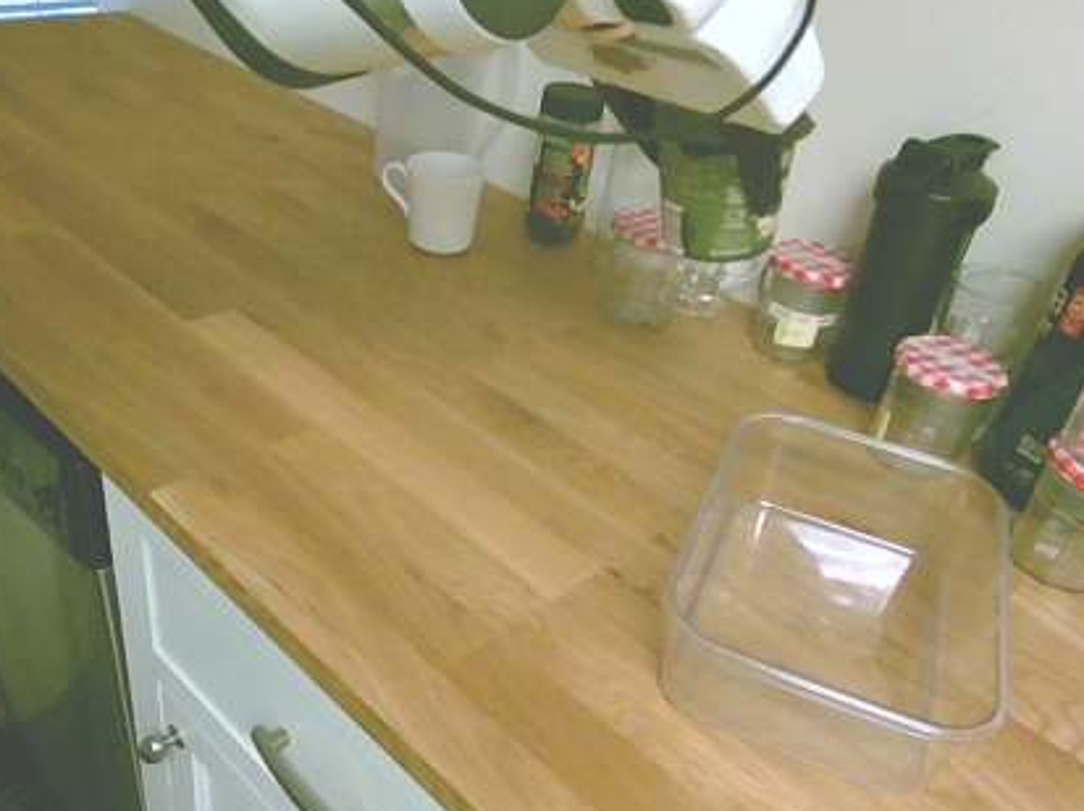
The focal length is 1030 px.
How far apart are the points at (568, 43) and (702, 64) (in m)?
0.109
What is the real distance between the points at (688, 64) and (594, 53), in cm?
7.9
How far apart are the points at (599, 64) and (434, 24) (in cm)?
20.5
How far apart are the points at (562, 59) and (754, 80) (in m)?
0.164
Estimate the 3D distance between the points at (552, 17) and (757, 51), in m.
0.115
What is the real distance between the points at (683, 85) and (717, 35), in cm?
7.2
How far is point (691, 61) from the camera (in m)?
0.510
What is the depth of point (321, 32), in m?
0.434
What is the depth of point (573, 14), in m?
0.501
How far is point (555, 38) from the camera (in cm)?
59.3
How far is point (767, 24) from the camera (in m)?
0.465
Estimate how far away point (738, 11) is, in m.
0.461
